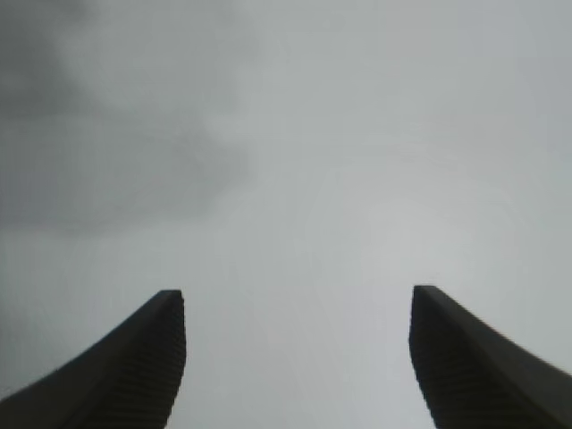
How far would I have to move to get from the spot at column 187, row 177 to the spot at column 290, row 244 in a straight line? Give it in centimeters.
7.3 centimetres
What is the depth value of the spot at column 290, row 244? Give it in centimeters.
27.8 centimetres
From where the camera stands, is the spot at column 416, row 330 or the spot at column 501, row 295 closer?
the spot at column 416, row 330
From the camera, how far is the spot at column 187, row 177? Give it in centimeters.
27.0 centimetres
Depth to the spot at column 258, row 126, please. Give it in centimeters.
27.1 centimetres
